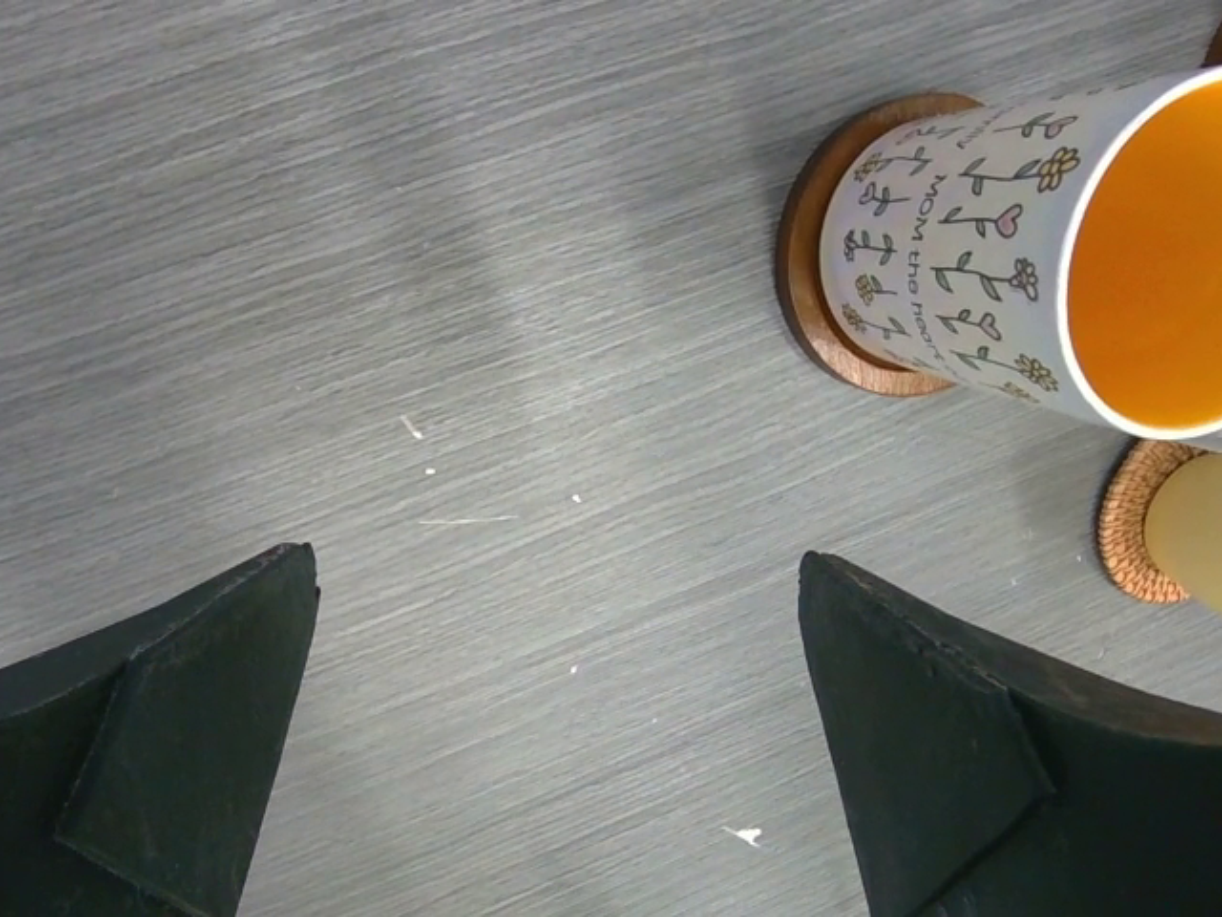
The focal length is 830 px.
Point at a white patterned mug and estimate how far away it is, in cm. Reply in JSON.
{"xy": [1161, 300], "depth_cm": 24.0}
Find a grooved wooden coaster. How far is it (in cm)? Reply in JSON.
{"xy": [829, 348], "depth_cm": 30.8}
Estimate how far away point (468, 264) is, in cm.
28.2
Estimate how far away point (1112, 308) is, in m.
0.253
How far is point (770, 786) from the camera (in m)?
0.375
